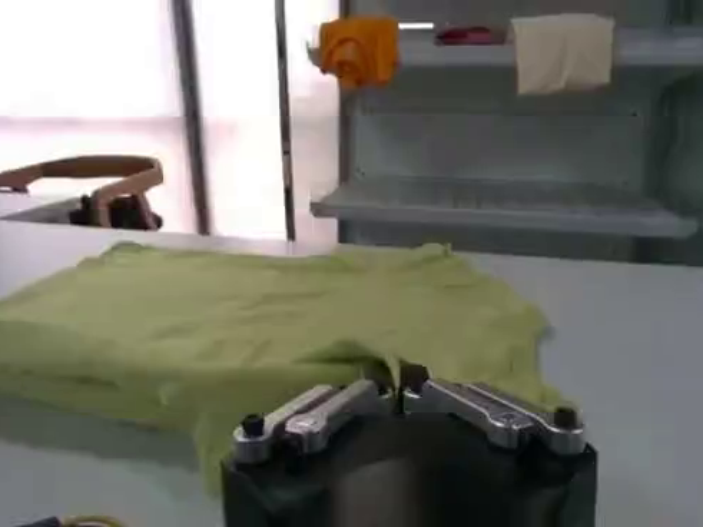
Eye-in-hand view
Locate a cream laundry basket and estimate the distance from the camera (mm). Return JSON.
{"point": null, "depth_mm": null}
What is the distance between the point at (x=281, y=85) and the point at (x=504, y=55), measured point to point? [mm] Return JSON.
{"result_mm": 492}
